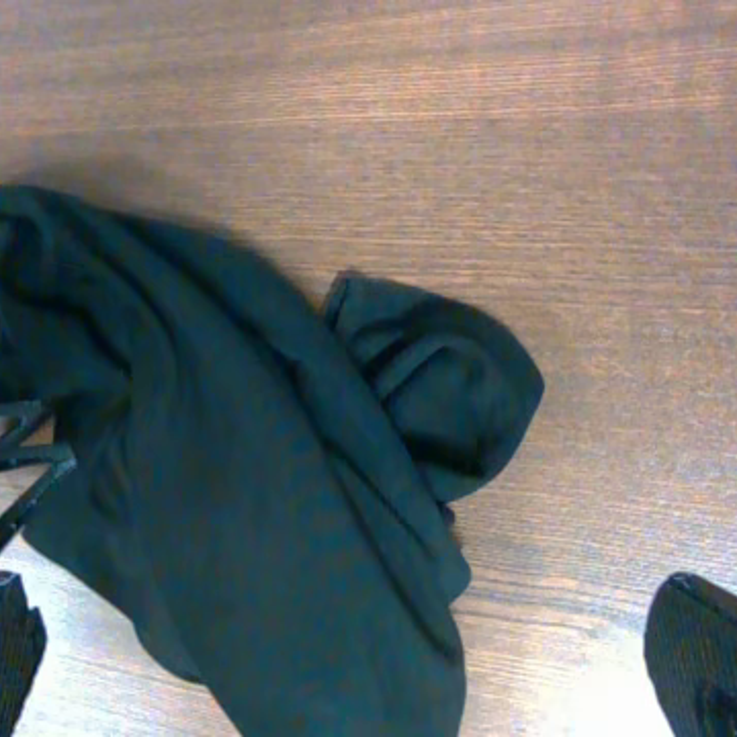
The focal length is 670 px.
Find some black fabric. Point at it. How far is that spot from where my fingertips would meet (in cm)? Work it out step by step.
Where the fingertips would meet: at (338, 610), depth ≈ 9.5 cm
Black fabric: at (279, 428), depth ≈ 36.1 cm
Forward = object depth - fingertip depth = 36.1 - 9.5 = 26.6 cm
Right of the fingertips ≈ -3.3 cm
Down from the fingertips ≈ -0.1 cm
Total distance = √(forward² + right² + down²) = √(26.6² + (-3.3)² + (-0.1)²) = 26.8 cm
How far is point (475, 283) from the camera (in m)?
0.366
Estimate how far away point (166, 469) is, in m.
0.375
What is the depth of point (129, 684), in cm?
40.1
